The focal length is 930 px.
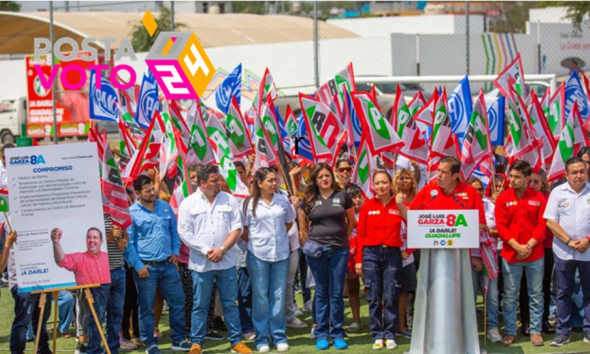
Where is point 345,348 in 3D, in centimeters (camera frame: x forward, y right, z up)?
(927, 50, -170)

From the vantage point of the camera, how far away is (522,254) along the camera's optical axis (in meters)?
9.18

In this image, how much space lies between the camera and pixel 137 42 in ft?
132

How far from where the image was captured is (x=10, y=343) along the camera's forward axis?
8883 millimetres

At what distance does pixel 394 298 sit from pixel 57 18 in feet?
99.2

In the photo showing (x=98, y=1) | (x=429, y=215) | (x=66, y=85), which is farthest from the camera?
(x=98, y=1)

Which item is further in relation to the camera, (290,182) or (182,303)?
(290,182)

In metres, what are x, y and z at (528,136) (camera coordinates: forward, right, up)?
(11.02, 2.75, 0.48)

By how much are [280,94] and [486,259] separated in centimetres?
1658

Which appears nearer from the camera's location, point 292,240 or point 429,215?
point 429,215

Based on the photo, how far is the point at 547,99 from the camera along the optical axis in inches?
534

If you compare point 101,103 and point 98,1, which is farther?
point 98,1

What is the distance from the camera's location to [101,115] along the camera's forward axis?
14562 mm

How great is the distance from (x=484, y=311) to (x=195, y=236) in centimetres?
293

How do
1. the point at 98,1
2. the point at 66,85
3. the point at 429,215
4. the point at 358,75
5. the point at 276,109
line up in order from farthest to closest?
the point at 358,75
the point at 98,1
the point at 66,85
the point at 276,109
the point at 429,215

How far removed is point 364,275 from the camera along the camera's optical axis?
9445mm

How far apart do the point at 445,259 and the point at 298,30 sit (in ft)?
109

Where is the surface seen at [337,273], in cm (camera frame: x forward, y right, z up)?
(934, 42, -97)

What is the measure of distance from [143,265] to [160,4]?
47.5ft

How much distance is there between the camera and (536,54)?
34.2 meters

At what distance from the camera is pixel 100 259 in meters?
8.16

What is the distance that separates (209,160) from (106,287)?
116 inches

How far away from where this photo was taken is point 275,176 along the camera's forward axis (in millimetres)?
9289
